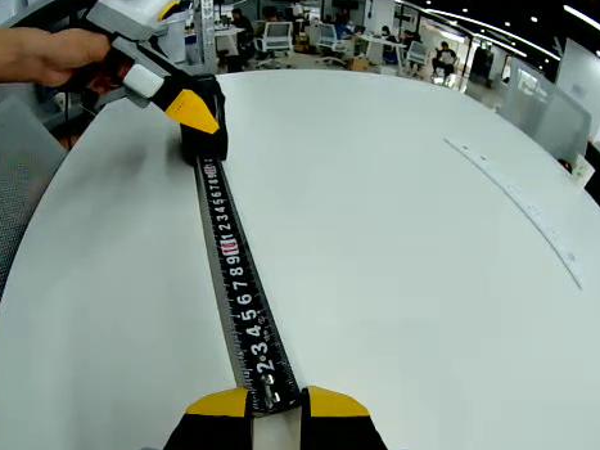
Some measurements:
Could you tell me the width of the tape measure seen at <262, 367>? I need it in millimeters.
26 mm
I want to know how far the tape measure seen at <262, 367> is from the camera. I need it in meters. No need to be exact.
0.12 m
